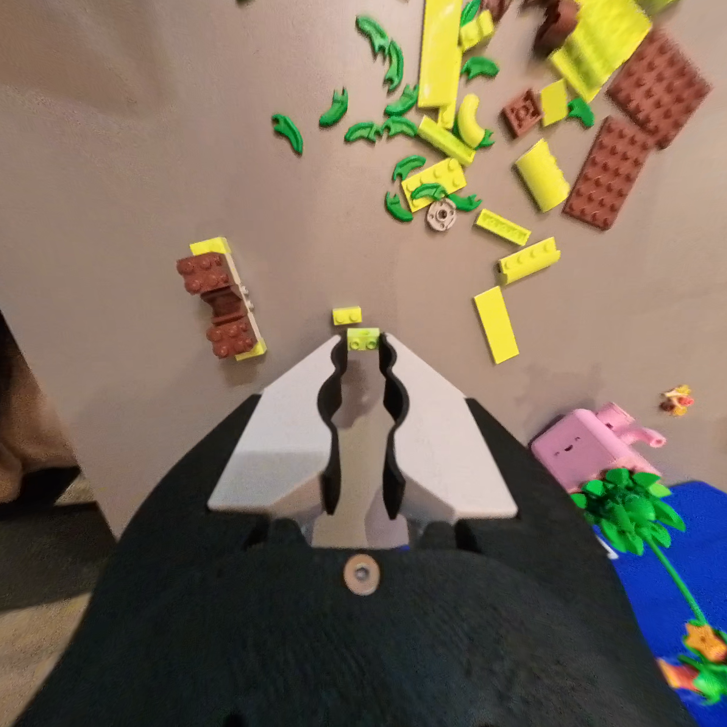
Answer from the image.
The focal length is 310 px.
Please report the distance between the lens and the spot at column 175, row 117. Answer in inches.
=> 5.7
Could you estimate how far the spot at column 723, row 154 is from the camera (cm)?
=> 17.5
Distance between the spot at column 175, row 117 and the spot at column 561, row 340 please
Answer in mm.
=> 250
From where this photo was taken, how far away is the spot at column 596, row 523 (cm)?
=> 18.0
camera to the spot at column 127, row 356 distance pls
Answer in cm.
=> 17.8
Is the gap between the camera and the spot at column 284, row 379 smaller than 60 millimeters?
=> No.
